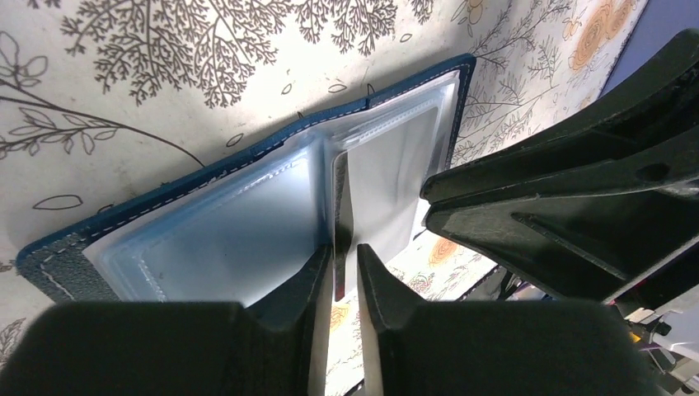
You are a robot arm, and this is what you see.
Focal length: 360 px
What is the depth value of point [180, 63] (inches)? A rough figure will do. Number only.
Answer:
3
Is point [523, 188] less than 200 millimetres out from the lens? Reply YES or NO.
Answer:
YES.
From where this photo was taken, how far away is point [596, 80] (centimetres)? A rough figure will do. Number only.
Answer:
29
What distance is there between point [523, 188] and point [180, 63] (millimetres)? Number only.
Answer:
122
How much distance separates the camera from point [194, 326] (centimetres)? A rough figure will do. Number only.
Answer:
3
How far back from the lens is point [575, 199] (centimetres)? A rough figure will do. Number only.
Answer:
13
